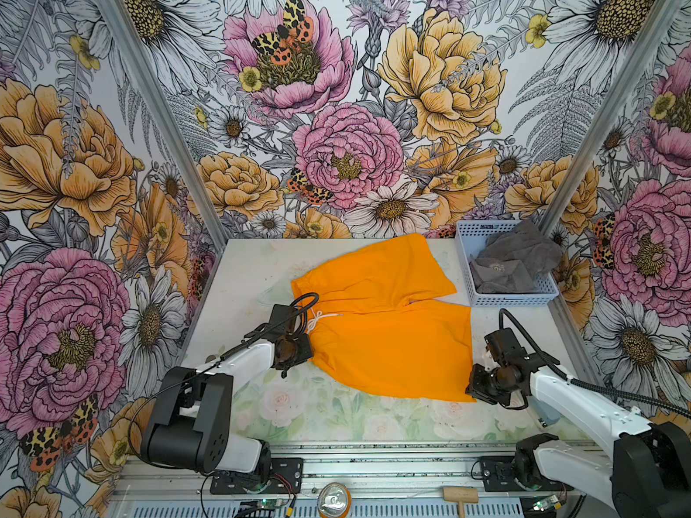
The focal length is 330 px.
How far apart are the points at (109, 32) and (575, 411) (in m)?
1.182
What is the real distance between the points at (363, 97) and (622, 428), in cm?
88.6
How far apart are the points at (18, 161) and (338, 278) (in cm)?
77.3
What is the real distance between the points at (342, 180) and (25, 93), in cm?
71.7
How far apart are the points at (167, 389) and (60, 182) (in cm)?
47.1
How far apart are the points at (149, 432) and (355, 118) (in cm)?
84.8
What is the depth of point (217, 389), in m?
0.456
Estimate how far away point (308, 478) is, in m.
0.768
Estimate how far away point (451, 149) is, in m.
1.000
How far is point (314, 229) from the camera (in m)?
1.241
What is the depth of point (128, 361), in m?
0.788
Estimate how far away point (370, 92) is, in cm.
88.0
